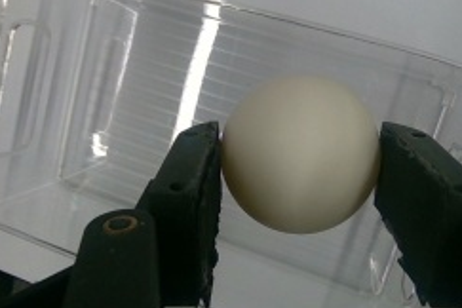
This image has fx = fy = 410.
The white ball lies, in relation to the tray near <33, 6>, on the right side of it in the image.
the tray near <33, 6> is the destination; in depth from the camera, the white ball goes farther
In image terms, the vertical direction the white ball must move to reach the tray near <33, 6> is up.
